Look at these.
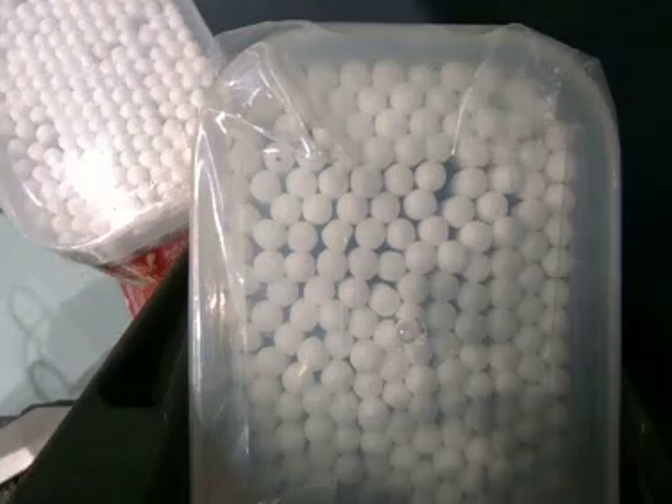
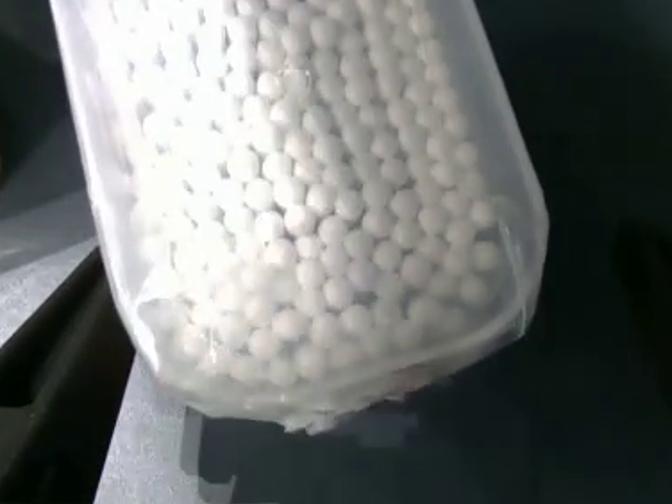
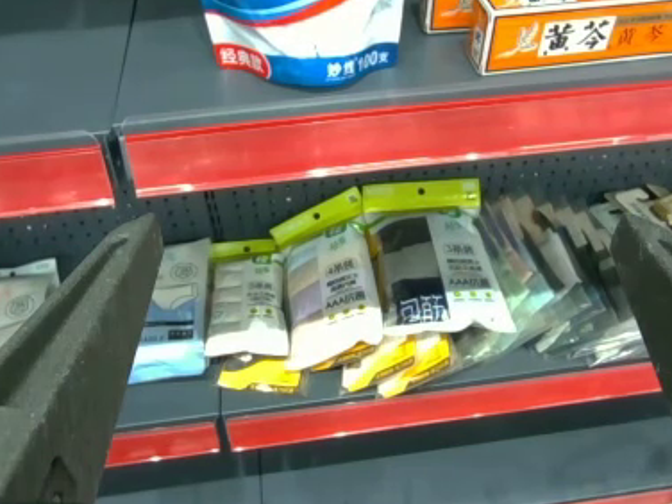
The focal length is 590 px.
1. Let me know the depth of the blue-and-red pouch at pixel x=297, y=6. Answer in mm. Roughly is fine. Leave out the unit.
340
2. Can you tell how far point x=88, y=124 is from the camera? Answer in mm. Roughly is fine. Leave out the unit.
359
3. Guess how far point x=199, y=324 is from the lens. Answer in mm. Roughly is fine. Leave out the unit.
688
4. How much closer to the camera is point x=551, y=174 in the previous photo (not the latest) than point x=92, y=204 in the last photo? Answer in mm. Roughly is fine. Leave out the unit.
200
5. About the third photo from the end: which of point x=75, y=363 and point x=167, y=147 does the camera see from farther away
point x=75, y=363
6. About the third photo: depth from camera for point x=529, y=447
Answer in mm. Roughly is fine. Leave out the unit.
1002
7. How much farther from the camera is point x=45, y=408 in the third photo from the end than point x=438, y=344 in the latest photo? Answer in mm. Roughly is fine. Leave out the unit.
220
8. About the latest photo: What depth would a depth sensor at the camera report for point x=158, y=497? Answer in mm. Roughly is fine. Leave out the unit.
961
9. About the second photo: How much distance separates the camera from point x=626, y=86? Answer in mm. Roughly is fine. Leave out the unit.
173
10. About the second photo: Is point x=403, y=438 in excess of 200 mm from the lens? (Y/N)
N
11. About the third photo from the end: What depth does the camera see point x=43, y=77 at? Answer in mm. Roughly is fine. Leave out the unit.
150
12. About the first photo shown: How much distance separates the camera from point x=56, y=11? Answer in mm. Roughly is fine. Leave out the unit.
152
